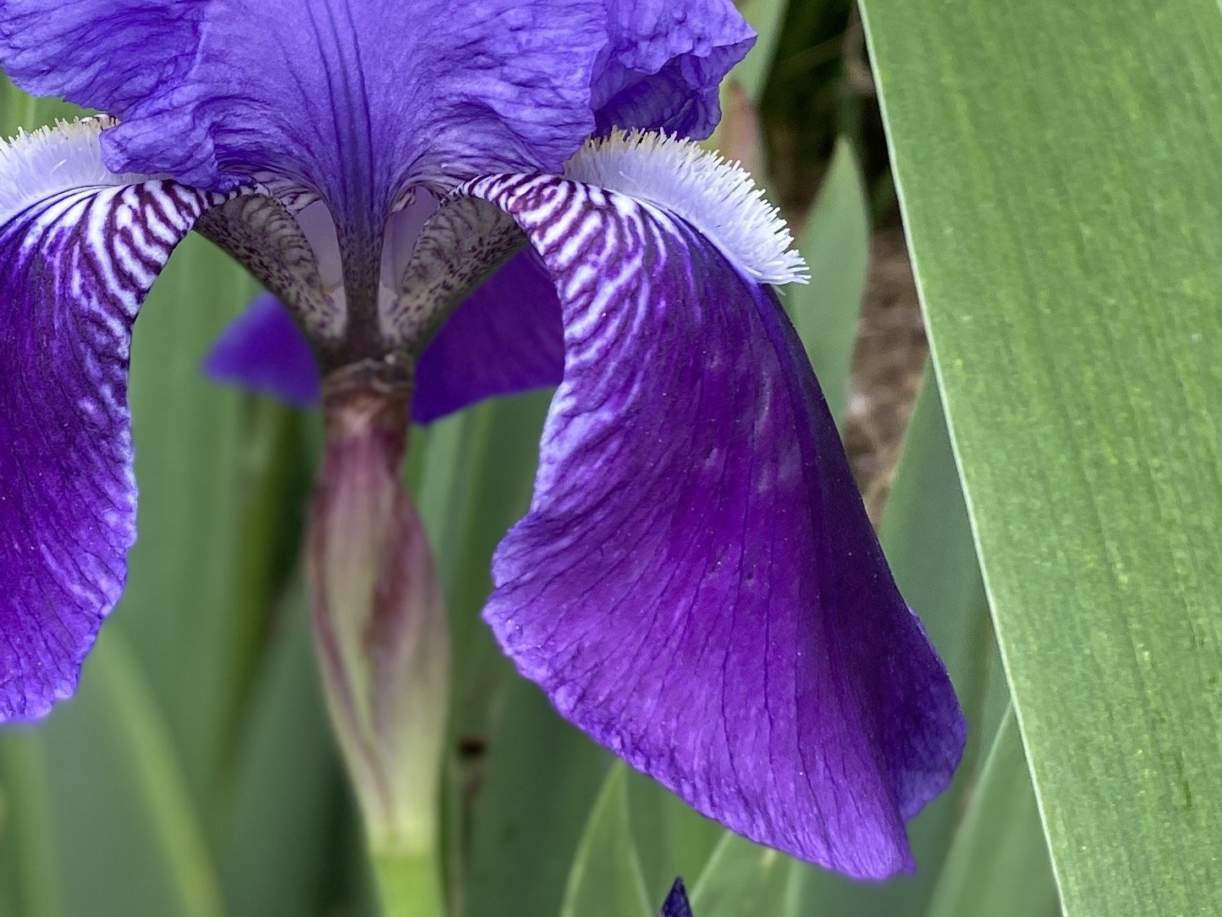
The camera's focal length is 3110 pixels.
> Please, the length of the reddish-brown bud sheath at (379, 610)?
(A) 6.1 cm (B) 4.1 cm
B
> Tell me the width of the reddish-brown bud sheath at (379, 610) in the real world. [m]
0.011 m
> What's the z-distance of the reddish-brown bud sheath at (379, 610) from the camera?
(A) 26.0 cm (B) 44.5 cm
A
